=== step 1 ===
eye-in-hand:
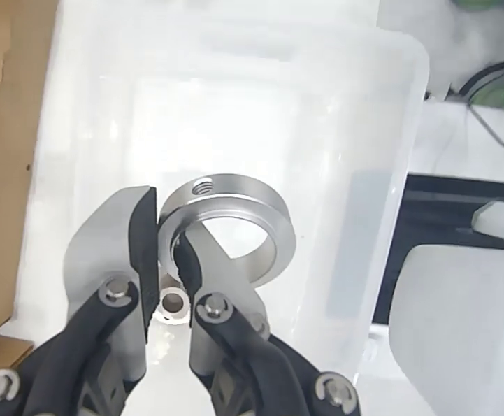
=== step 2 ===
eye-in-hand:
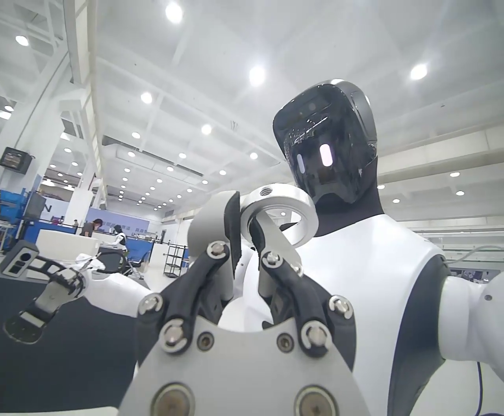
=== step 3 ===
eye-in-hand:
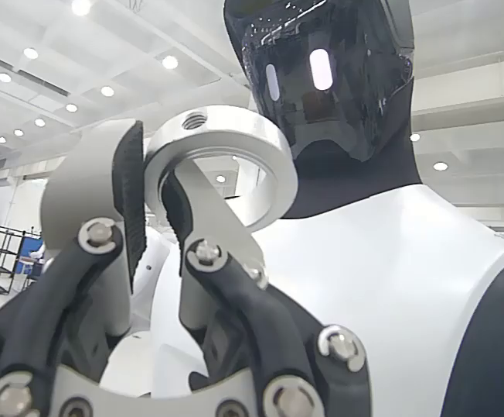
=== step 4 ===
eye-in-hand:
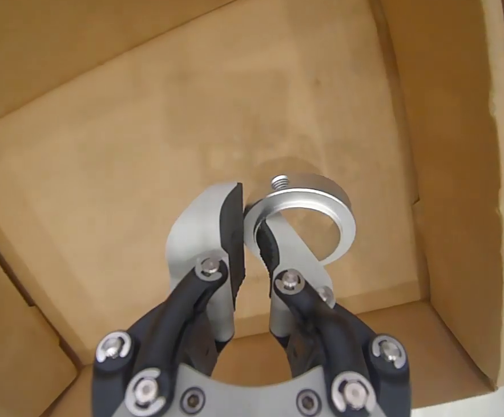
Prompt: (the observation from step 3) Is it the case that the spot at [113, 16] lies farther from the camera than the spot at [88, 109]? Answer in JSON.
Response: {"estimate": false}

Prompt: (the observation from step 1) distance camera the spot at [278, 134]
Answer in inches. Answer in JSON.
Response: {"estimate_in": 11.8}

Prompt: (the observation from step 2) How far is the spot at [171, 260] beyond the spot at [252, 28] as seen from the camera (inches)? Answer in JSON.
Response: {"estimate_in": 123.6}

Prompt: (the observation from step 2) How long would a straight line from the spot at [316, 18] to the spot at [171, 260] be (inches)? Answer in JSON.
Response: {"estimate_in": 277.4}

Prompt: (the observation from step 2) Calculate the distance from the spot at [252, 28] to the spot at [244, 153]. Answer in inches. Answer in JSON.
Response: {"estimate_in": 123.3}

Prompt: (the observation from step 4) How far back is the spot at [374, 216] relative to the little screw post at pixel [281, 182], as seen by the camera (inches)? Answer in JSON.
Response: {"estimate_in": 1.4}

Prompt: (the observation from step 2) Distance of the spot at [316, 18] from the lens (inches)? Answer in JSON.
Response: {"estimate_in": 113.9}

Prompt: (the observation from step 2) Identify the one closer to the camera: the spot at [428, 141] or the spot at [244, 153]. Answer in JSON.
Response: {"estimate": "spot at [428, 141]"}

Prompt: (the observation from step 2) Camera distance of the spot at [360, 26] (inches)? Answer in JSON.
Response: {"estimate_in": 110.7}

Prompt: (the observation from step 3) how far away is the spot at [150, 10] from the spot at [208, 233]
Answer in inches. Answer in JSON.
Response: {"estimate_in": 217.0}

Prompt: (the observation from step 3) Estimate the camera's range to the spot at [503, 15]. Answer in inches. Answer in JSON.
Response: {"estimate_in": 170.9}

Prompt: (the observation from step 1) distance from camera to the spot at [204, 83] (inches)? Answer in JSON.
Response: {"estimate_in": 11.3}

